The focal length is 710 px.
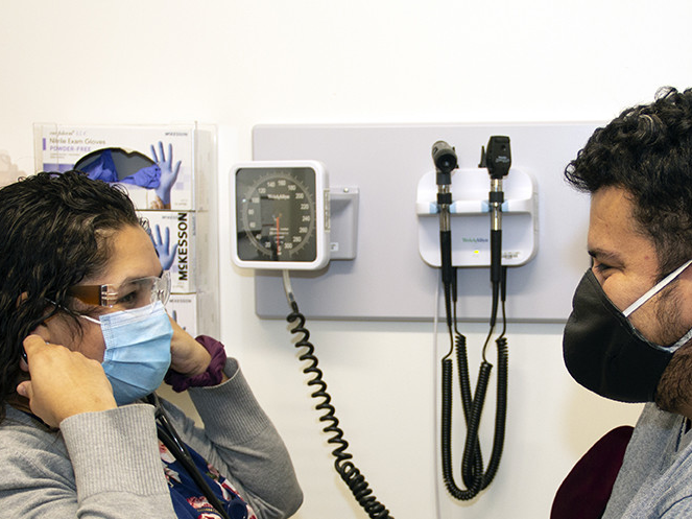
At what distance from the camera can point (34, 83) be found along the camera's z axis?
160 cm

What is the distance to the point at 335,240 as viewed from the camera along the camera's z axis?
56.9 inches

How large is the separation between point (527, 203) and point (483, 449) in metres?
0.53

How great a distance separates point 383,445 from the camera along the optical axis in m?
1.52

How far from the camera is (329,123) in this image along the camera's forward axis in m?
1.47

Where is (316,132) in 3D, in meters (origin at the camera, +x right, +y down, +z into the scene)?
(-0.06, -0.26, 1.46)

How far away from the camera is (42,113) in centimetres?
161

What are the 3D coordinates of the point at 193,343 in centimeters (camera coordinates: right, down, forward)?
(-27, 15, 133)

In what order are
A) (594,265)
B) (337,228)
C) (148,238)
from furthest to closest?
(337,228)
(148,238)
(594,265)

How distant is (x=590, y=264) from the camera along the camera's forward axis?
4.42ft

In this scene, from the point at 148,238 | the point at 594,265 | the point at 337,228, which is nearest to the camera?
the point at 594,265

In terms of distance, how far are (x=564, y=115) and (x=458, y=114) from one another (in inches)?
8.2

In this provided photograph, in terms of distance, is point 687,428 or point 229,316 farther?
point 229,316

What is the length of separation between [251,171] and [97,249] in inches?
14.6

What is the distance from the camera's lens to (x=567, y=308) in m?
1.38

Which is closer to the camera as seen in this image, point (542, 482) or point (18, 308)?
point (18, 308)

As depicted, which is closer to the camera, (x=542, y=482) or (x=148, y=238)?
(x=148, y=238)

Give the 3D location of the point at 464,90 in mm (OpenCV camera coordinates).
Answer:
(239, -339, 1411)

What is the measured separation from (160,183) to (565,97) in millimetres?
831

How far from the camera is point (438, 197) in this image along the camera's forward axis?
1.34 metres

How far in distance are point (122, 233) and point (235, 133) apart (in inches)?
17.8

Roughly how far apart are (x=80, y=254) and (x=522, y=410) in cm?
89

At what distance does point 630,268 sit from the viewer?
915 mm
